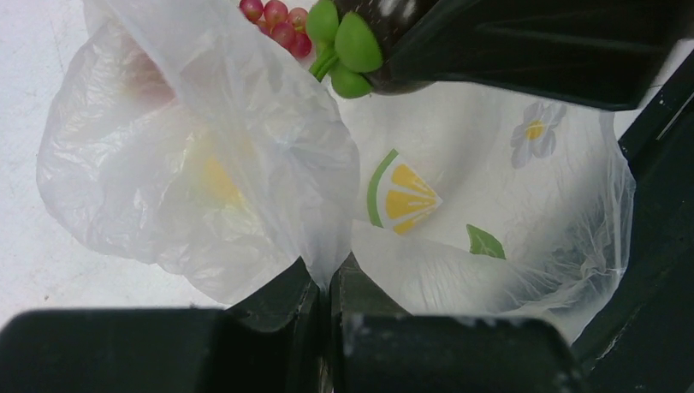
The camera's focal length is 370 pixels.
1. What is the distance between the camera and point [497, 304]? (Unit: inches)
Approximately 11.0 inches.
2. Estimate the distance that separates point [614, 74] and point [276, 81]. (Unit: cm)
Approximately 11.3 centimeters.
